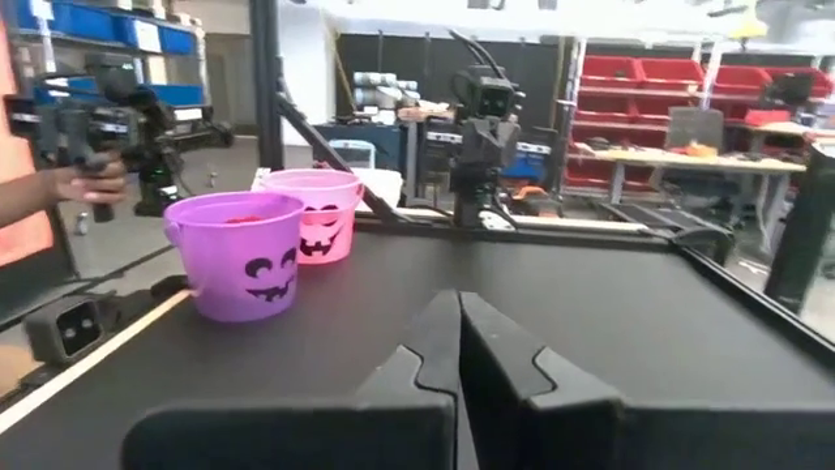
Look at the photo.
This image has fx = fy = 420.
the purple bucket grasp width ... 4 inches
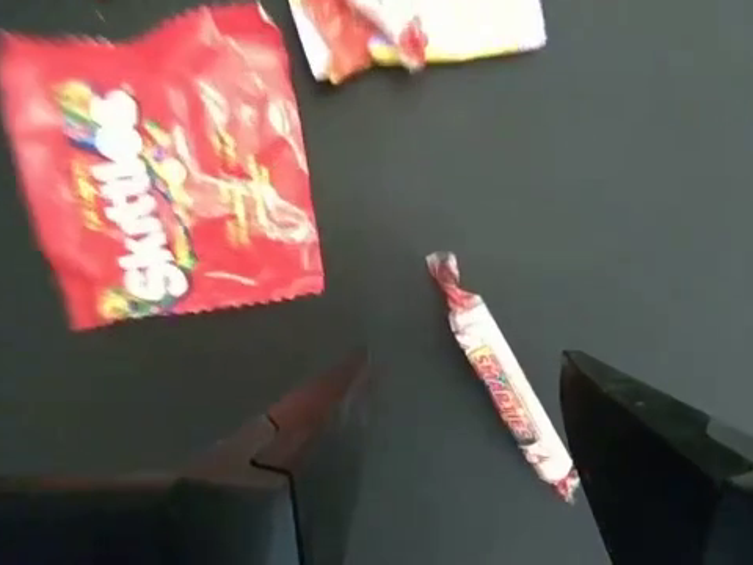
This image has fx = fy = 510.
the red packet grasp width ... 3 inches
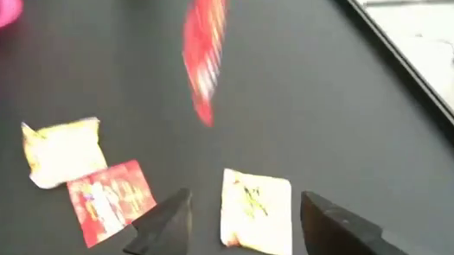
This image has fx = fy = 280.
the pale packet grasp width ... 3 inches
